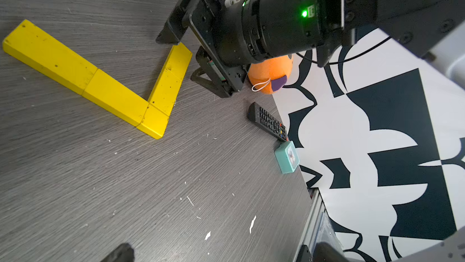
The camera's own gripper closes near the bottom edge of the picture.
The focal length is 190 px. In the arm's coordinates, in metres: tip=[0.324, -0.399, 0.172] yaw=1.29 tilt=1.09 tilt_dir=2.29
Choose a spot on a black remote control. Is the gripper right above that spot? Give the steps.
Black remote control: at (259, 116)
Spot straight below the gripper: (115, 241)
Error right in the picture ≈ 0.244 m
Error up in the picture ≈ 0.223 m
Picture right, in the arm's axes = (cos(yaw), sin(yaw)) = (cos(1.29), sin(1.29)) = (0.277, 0.961)
Picture up, in the arm's axes = (-sin(yaw), cos(yaw)) = (-0.961, 0.277)
Move = error right · picture right + error up · picture up = 0.244 · (0.277, 0.961) + 0.223 · (-0.961, 0.277) = (-0.147, 0.296) m
Target = tip + move = (0.324, -0.399) + (-0.147, 0.296) = (0.177, -0.103) m
Distance to move = √((-0.147)² + 0.296²) = 0.330 m
Lined up (within 0.02 m)? 0.330 ≥ 0.02, so no
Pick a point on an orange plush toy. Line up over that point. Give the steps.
Orange plush toy: at (268, 73)
Spot straight below the gripper: (115, 241)
Error right in the picture ≈ 0.207 m
Error up in the picture ≈ 0.276 m
Picture right, in the arm's axes = (cos(yaw), sin(yaw)) = (cos(1.29), sin(1.29)) = (0.277, 0.961)
Picture up, in the arm's axes = (-sin(yaw), cos(yaw)) = (-0.961, 0.277)
Move = error right · picture right + error up · picture up = 0.207 · (0.277, 0.961) + 0.276 · (-0.961, 0.277) = (-0.208, 0.275) m
Target = tip + move = (0.324, -0.399) + (-0.208, 0.275) = (0.116, -0.124) m
Distance to move = √((-0.208)² + 0.275²) = 0.345 m
Already lined up (within 0.02 m)? 0.345 ≥ 0.02, so no
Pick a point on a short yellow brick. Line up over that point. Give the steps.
Short yellow brick: at (107, 92)
Spot straight below the gripper: (115, 241)
Error right in the picture ≈ -0.041 m
Error up in the picture ≈ 0.138 m
Picture right, in the arm's axes = (cos(yaw), sin(yaw)) = (cos(1.29), sin(1.29)) = (0.277, 0.961)
Picture up, in the arm's axes = (-sin(yaw), cos(yaw)) = (-0.961, 0.277)
Move = error right · picture right + error up · picture up = -0.041 · (0.277, 0.961) + 0.138 · (-0.961, 0.277) = (-0.144, -0.001) m
Target = tip + move = (0.324, -0.399) + (-0.144, -0.001) = (0.180, -0.400) m
Distance to move = √((-0.144)² + (-0.001)²) = 0.144 m
Already lined up (within 0.02 m)? 0.144 ≥ 0.02, so no
